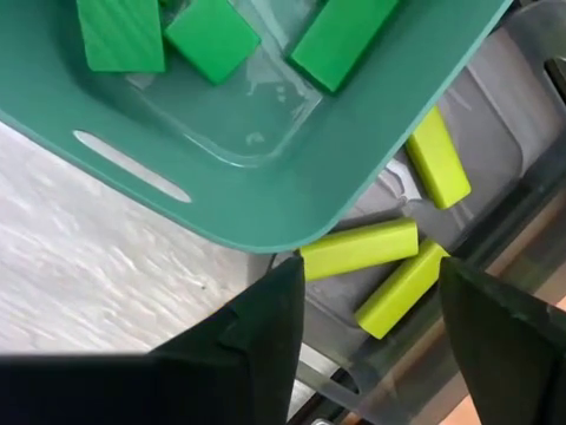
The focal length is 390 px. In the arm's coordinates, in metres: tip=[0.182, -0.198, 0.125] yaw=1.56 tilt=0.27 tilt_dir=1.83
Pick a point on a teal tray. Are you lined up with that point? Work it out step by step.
Teal tray: pixel (305, 177)
Going straight down, the gripper lands at: (324, 221)
Gap right in the image: about 0.001 m
Gap up in the image: about 0.011 m
Image right, in the arm's axes = (cos(yaw), sin(yaw)) = (cos(1.56), sin(1.56)) = (0.011, 1.000)
Image up, in the arm's axes = (-sin(yaw), cos(yaw)) = (-1.000, 0.011)
Move = gap right * image right + gap up * image up = 0.001 * (0.011, 1.000) + 0.011 * (-1.000, 0.011) = (-0.011, 0.001) m
Target = tip + move = (0.182, -0.198) + (-0.011, 0.001) = (0.171, -0.197) m
Distance to move = sqrt((-0.011)^2 + 0.001^2) = 0.011 m
Lined up (within 0.02 m)? 0.011 < 0.02, so yes
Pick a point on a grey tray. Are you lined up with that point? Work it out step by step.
Grey tray: pixel (519, 154)
Going straight down, the gripper lands at: (324, 221)
Gap right in the image: about 0.165 m
Gap up in the image: about 0.011 m
Image right, in the arm's axes = (cos(yaw), sin(yaw)) = (cos(1.56), sin(1.56)) = (0.011, 1.000)
Image up, in the arm's axes = (-sin(yaw), cos(yaw)) = (-1.000, 0.011)
Move = gap right * image right + gap up * image up = 0.165 * (0.011, 1.000) + 0.011 * (-1.000, 0.011) = (-0.009, 0.165) m
Target = tip + move = (0.182, -0.198) + (-0.009, 0.165) = (0.173, -0.033) m
Distance to move = sqrt((-0.009)^2 + 0.165^2) = 0.165 m
Lined up (within 0.02 m)? 0.165 >= 0.02, so no
